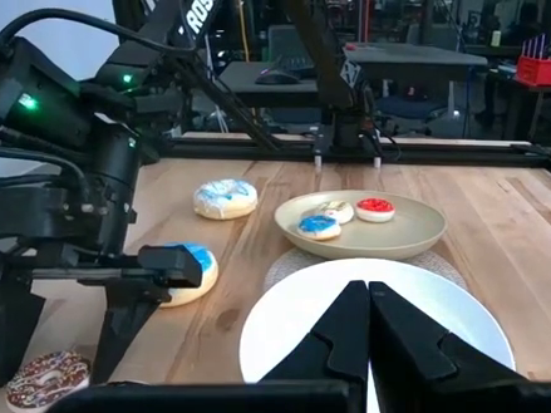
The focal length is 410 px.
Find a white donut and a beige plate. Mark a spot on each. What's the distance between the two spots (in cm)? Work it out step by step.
White donut: at (226, 198), depth ~ 52.4 cm
Beige plate: at (407, 232), depth ~ 47.7 cm
Gap in the image plane ~ 22.6 cm
Depth gap = 52.4 - 47.7 = 4.7 cm
Distance = sqrt(gap in the image plane**2 + depth gap**2) = sqrt(22.6**2 + 4.7**2) = 23.1 cm
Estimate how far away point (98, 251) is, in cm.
29.9
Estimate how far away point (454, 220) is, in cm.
54.7
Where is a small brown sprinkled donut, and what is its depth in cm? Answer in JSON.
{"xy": [55, 375], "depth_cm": 27.5}
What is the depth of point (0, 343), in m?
0.28
